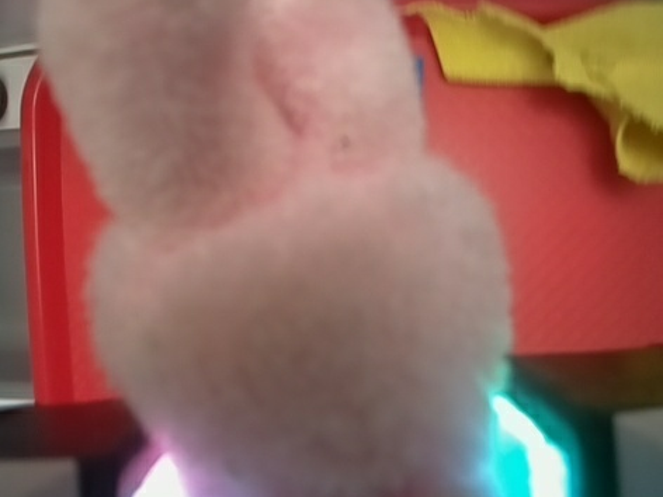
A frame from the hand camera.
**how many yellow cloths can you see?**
There is one yellow cloth in view.

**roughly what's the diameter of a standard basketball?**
A standard men's basketball is about 24 cm in diameter.

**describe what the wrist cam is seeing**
A fuzzy pale pink plush fills most of the frame, very close to the camera and blurry. Behind it is a red tray with a yellow piece of fabric at the top right. Dark gripper parts with bright pinkish and cyan lights show along the bottom edge.

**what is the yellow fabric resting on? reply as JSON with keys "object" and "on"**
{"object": "yellow fabric", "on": "red tray"}

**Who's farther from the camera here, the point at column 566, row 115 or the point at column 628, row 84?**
point at column 566, row 115

